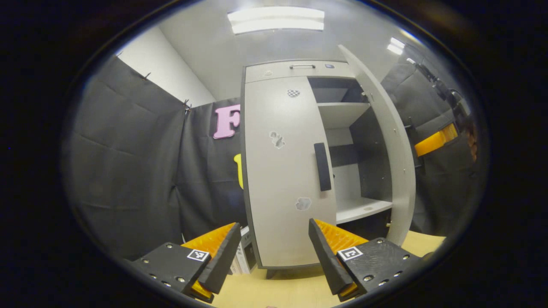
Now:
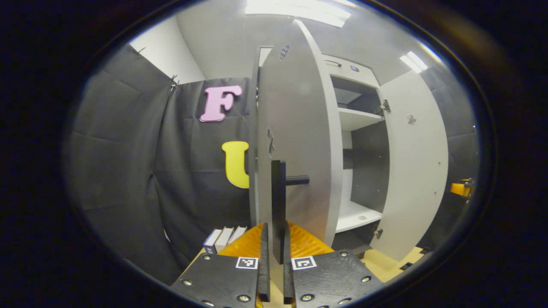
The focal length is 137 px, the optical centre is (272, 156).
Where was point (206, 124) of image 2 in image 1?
[219, 141]
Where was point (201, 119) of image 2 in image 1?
[214, 136]
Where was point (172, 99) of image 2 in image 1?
[187, 121]
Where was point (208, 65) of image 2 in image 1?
[216, 88]
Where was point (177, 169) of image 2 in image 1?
[196, 180]
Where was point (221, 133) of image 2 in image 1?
[232, 147]
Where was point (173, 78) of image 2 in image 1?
[185, 102]
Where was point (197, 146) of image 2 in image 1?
[212, 159]
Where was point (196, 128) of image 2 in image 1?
[210, 144]
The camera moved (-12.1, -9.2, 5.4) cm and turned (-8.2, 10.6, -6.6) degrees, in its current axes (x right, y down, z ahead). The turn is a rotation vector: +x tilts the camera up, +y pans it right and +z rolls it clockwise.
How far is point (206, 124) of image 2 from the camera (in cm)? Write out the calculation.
In image 1: (219, 141)
Lens distortion: too large to triangulate
Estimated depth ≈ 85.8 cm
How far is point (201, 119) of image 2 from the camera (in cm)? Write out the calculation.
In image 1: (214, 136)
Lens distortion: too large to triangulate
Estimated depth ≈ 85.4 cm
